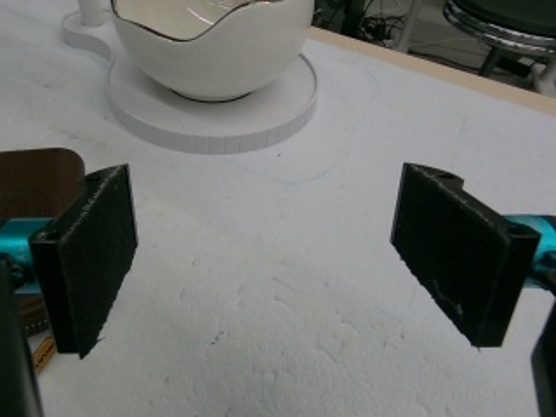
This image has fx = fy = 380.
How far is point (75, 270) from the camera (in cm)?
7.8
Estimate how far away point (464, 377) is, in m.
0.16
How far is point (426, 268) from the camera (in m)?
0.10
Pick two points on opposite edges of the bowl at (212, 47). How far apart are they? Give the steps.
Real size ~ 11.2 cm
Edges: (125, 50), (299, 50)
Size in the image = 299 - 125 = 174 px
